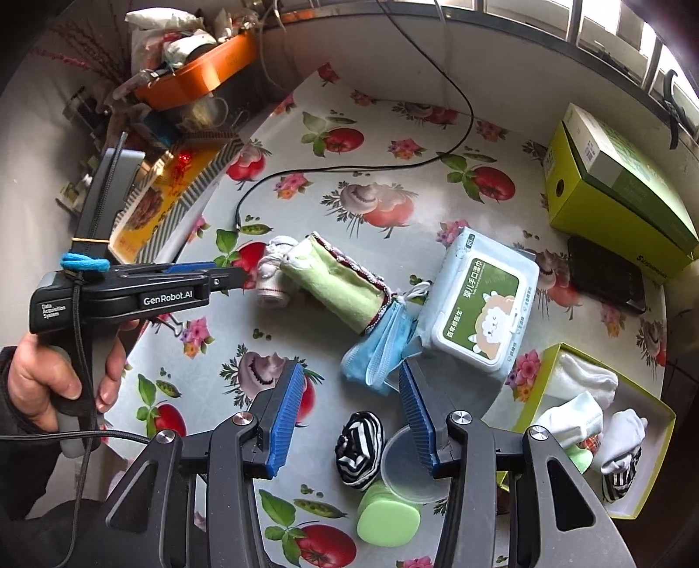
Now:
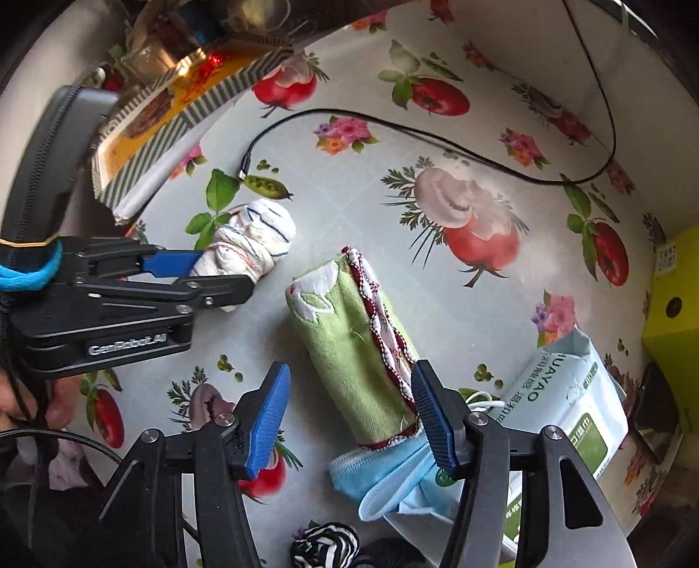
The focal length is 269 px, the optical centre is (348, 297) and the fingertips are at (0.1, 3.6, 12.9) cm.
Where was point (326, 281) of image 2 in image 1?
[306, 248]
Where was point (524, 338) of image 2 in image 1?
[433, 251]
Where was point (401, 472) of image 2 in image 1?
[381, 342]
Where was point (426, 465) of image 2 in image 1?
[396, 328]
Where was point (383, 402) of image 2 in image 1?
[362, 291]
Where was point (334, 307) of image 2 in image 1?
[316, 258]
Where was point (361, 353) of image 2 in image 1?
[339, 274]
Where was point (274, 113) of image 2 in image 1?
[244, 185]
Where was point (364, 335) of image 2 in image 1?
[336, 266]
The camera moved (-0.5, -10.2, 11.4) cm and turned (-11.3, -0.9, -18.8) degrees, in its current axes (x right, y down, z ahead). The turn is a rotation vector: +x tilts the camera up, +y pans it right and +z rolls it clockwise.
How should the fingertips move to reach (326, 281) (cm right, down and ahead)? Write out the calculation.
Match in image 1: (306, 248)
Lens distortion: small
With the camera's turn undone = (306, 248) rotated by (11.3, 0.9, 18.8) degrees = (336, 180)
Disparity in y = 180 - 281 = -101 px
Pixels from centre = 180 - 297 = -117 px
Depth = (focal length × move down - pixels from centre × move ahead) / disparity = (269 × (-10.2) - (-117) × 11.4) / (-101) = (-2743.8 - (-1333.8)) / (-101) = -1410 / (-101) = 14.0 cm
Right of the camera = (x - centre x) × depth / focal length = (326 - 348) × 14.0 / 269 = -1.1 cm
Down from the camera = (y - centre y) × depth / focal length = (281 - 297) × 14.0 / 269 = -0.8 cm
From the fingertips = (right, down, depth) - fingertips = (-1.1, -0.8, 14.0) - (0.1, 3.6, 12.9) = (-1.2, -4.4, 1.1) cm
Between the fingers? no
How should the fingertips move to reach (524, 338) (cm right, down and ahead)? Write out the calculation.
Match in image 1: (433, 251)
Lens distortion: noticeable, but triangulation still works here
With the camera's turn undone = (433, 251) rotated by (11.3, 0.9, 18.8) degrees = (461, 227)
Disparity in y = 227 - 338 = -111 px
Pixels from centre = 227 - 297 = -70 px
Depth = (focal length × move down - pixels from centre × move ahead) / disparity = (269 × (-10.2) - (-70) × 11.4) / (-111) = (-2743.8 - (-798)) / (-111) = -1945.8 / (-111) = 17.5 cm
Right of the camera ≈ 13.6 cm
Down from the camera ≈ 3.2 cm
From the fingertips = (right, down, depth) - fingertips = (13.6, 3.2, 17.5) - (0.1, 3.6, 12.9) = (13.5, -0.4, 4.6) cm
Between the fingers? no
